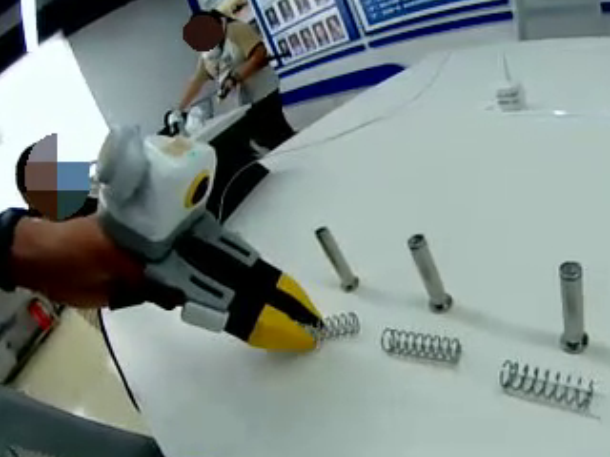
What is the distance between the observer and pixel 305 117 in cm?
398.6

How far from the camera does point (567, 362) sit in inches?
6.84

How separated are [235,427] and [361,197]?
0.299m

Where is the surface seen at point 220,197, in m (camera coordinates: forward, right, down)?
(0.659, -0.143, -0.053)

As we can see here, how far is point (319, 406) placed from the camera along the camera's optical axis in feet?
0.792

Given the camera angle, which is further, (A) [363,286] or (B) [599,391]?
(A) [363,286]

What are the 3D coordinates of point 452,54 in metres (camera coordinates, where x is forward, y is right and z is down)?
(1.072, 0.405, -0.539)

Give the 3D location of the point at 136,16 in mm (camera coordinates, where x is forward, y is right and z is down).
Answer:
(4122, -2244, -2562)

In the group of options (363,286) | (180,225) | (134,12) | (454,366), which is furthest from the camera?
(134,12)

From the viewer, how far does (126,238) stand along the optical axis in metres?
0.249

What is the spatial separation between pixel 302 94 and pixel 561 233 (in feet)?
12.489

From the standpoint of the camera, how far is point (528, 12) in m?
1.584

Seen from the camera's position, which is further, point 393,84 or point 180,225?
point 393,84

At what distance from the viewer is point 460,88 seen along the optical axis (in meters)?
0.699

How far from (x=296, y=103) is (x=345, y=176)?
3636mm

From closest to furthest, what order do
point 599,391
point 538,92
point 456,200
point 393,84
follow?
point 599,391, point 456,200, point 538,92, point 393,84

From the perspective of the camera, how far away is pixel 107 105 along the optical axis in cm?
404.0

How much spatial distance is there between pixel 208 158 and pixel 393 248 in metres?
0.181

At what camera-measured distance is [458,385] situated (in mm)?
202

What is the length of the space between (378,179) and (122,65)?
468.5 centimetres

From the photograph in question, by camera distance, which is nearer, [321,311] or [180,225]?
[180,225]

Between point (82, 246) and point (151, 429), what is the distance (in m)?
0.169

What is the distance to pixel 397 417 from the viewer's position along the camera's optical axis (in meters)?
0.205
